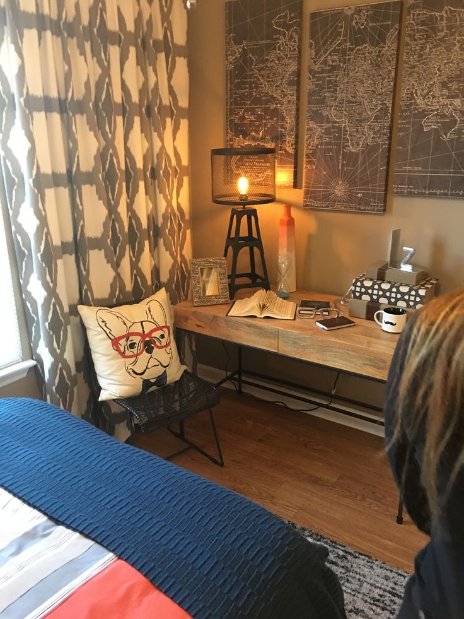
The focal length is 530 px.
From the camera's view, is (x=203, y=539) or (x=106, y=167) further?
(x=106, y=167)

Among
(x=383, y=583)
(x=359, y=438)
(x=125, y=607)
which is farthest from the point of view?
(x=359, y=438)

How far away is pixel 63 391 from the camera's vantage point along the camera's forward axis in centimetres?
233

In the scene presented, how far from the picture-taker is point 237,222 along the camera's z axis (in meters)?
2.61

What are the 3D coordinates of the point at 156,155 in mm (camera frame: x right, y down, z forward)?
(-377, -770, 2650)

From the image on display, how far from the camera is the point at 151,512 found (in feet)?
4.09

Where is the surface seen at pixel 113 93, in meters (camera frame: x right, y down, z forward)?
(-0.52, -0.95, 2.33)

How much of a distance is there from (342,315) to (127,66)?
1488 mm

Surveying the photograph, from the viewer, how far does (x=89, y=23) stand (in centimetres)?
220

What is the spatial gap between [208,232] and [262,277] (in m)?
0.48

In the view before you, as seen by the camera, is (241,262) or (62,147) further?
(241,262)

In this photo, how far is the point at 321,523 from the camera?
2117mm

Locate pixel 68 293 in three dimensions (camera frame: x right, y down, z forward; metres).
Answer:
(-0.72, -0.07, 2.32)

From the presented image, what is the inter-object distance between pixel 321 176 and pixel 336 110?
12.2 inches

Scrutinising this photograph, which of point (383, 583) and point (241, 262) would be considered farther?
point (241, 262)

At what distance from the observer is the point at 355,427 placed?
2789 mm

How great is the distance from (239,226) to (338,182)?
1.71 feet

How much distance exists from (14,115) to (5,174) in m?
0.22

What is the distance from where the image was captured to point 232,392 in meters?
3.22

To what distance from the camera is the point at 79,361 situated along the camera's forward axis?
2.43 m

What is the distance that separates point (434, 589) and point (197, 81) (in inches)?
107

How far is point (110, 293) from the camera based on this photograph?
8.13ft

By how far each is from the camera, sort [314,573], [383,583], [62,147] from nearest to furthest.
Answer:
1. [314,573]
2. [383,583]
3. [62,147]
